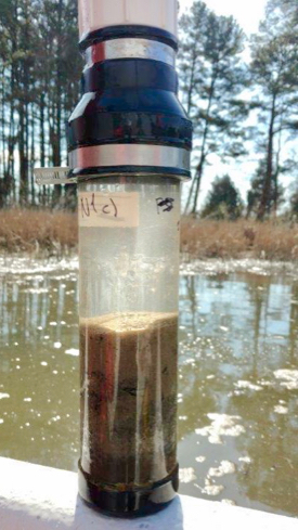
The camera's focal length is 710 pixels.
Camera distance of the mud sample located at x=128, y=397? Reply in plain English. Roughly 0.73 metres.
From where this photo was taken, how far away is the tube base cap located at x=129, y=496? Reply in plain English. Depth: 0.72 metres.
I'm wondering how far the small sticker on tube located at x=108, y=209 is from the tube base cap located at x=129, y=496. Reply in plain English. 0.29 metres
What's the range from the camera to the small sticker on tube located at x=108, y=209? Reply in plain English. The camera is 0.71 metres from the small sticker on tube located at x=108, y=209.
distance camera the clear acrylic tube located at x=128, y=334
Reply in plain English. Its depth is about 0.72 metres.
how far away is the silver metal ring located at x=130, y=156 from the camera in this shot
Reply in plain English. Depth: 0.68 metres.
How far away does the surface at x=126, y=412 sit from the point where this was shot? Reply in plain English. I'd say 0.73 metres.
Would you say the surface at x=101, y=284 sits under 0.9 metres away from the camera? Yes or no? Yes
